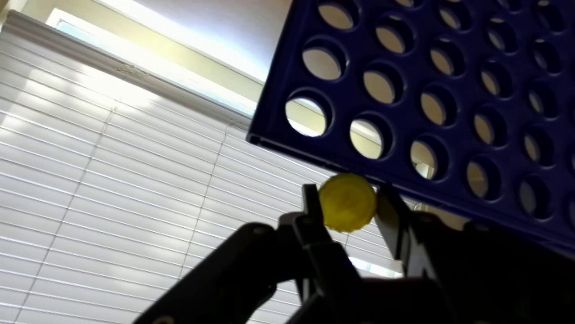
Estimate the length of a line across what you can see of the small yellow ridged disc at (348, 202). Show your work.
Real span ≈ 2.6 cm
Edges: (342, 173), (354, 230)
Span in pixels = sqrt((354 - 342)^2 + (230 - 173)^2) = 58 px
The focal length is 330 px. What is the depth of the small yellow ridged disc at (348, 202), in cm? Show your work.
Distance = focal length * real span / span in pixels = 330 * 2.6 / 58 = 14.8 cm
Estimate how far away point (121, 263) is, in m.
0.531
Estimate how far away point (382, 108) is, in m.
0.157
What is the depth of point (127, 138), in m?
0.557
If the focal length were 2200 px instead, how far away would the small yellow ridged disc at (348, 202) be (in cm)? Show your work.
Distance = focal length * real span / span in pixels = 2200 * 2.6 / 58 = 98.6 cm
